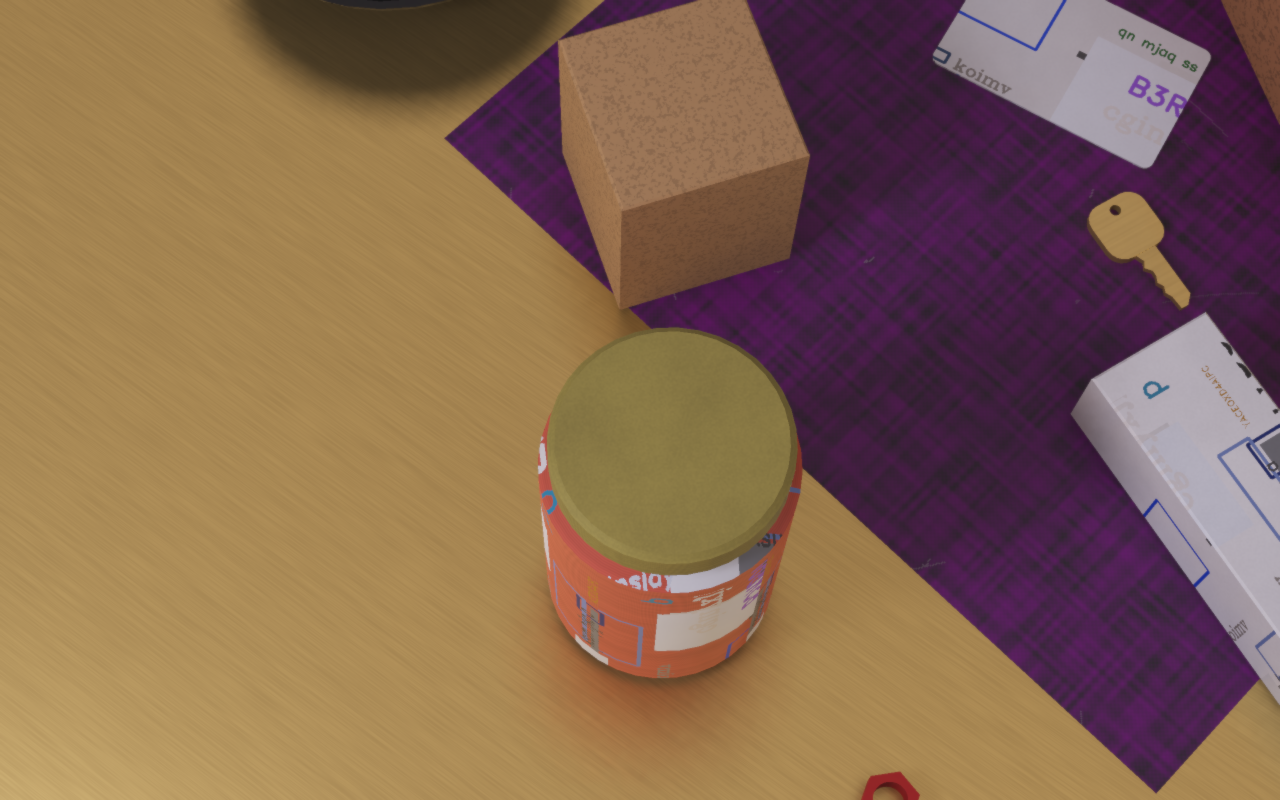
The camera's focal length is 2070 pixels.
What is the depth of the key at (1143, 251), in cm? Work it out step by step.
True size ~ 4.6 cm
Endpoints: (1106, 202), (1185, 307)
Apparent size = sqrt((1185 - 1106)**2 + (307 - 202)**2) = 131 px
Distance from the camera = focal length * true size / apparent size = 2070 * 4.6 / 131 = 72.7 cm
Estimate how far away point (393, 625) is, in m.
0.661
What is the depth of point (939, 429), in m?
0.687
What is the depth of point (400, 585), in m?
0.665
